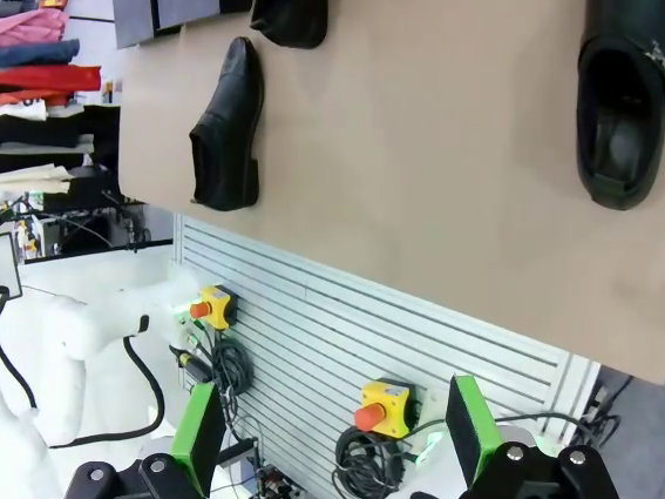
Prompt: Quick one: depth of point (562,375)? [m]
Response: 0.505

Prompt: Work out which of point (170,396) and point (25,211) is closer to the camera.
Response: point (170,396)

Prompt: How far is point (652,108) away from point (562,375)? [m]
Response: 0.390

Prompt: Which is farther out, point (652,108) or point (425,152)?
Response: point (425,152)

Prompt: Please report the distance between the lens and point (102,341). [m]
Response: 0.829

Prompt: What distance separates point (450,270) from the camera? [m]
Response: 0.463

